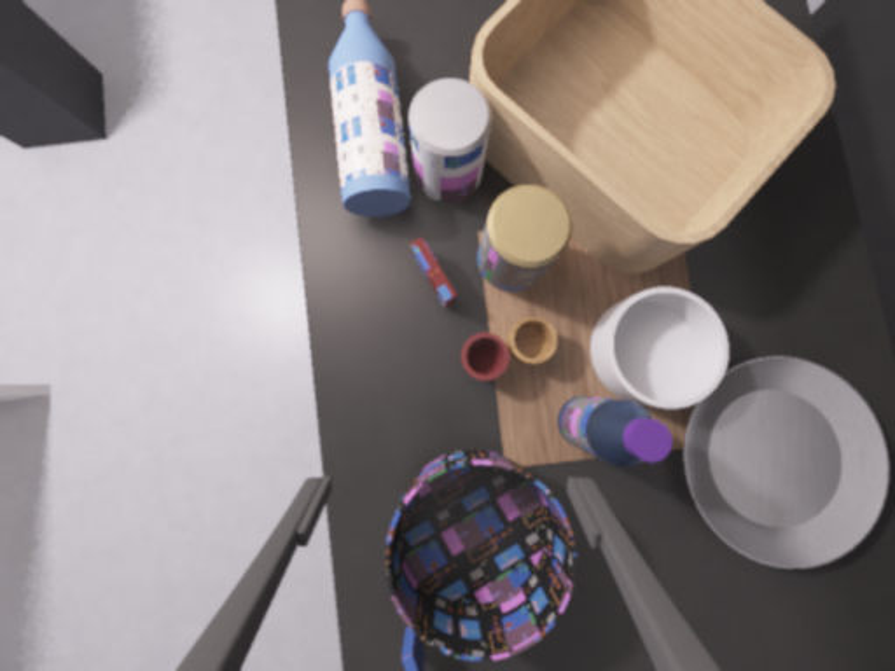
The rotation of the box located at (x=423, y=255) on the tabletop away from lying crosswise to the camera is 59°.
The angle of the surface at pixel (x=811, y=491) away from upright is 90°.
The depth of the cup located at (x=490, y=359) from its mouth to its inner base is 3.8 cm.
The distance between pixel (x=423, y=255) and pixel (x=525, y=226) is 11.5 cm.
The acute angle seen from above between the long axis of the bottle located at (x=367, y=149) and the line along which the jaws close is 83°.
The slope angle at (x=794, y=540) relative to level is 23°.
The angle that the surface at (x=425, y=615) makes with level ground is 89°.
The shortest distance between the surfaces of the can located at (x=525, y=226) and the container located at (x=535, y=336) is 3.3 cm.
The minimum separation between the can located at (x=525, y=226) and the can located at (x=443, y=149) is 4.9 cm.
